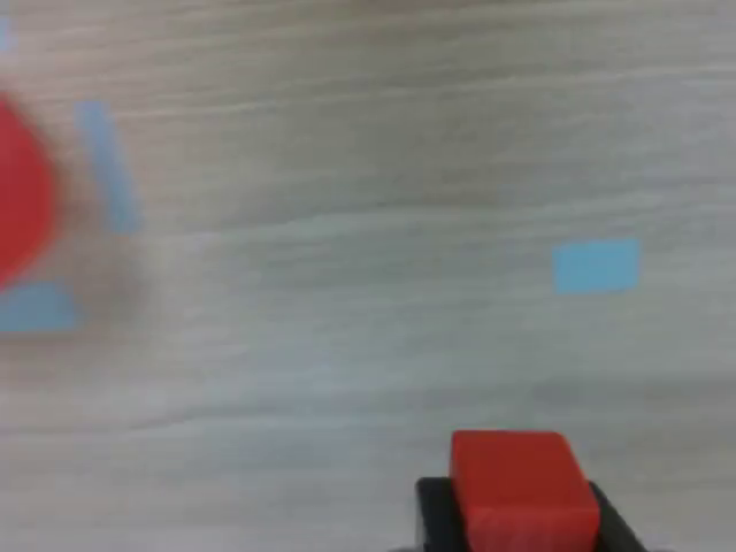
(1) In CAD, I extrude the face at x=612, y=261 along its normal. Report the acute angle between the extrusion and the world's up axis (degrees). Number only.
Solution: 0
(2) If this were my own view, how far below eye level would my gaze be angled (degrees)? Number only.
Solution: 63
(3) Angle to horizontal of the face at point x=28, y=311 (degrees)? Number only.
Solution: 1
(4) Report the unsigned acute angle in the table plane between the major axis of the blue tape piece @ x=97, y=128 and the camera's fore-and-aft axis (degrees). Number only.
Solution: 9
